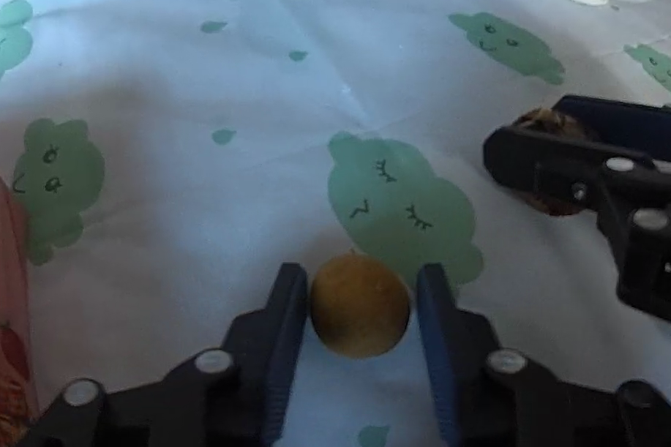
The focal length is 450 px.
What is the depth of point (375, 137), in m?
0.167
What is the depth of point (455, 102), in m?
0.183
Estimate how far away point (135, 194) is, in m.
0.140
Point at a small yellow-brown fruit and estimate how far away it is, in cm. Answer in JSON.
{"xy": [360, 307], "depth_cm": 10.3}
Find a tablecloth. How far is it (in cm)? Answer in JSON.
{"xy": [257, 75], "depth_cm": 18.3}
